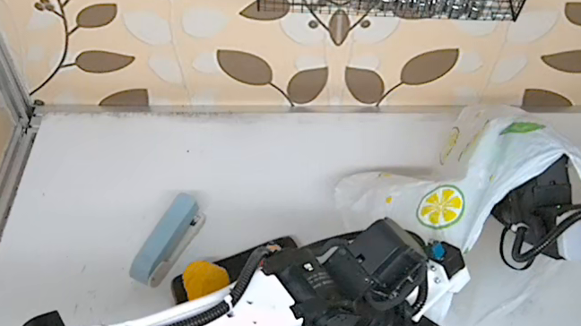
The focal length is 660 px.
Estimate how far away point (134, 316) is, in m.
0.505
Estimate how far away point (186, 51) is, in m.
1.161
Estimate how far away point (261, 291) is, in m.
0.560
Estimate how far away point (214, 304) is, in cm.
52.0
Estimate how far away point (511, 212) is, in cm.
81.3
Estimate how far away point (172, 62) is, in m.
1.184
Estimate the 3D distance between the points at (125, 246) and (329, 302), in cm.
54.2
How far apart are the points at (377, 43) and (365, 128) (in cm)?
15.6
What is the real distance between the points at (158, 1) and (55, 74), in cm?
27.5
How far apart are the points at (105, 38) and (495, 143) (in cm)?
68.0
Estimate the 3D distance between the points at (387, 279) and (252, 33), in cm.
62.5
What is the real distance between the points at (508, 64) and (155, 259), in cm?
70.5
